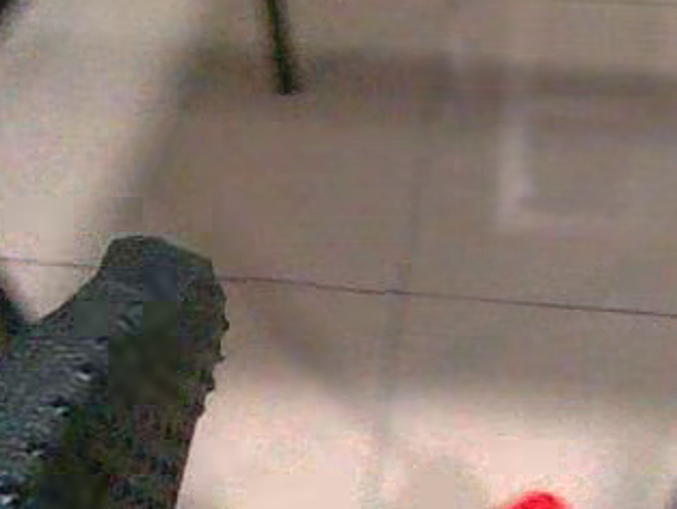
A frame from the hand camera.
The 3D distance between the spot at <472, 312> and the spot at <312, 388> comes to 18 centimeters.
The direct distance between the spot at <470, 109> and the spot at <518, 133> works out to 7 centimeters.
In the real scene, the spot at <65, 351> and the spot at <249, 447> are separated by 81 centimeters, point to point.
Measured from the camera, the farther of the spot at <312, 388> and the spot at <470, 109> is the spot at <470, 109>.
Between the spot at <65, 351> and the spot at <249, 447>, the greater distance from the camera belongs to the spot at <249, 447>.
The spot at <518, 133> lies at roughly 104 centimeters from the camera.
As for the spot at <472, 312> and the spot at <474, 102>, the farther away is the spot at <474, 102>.
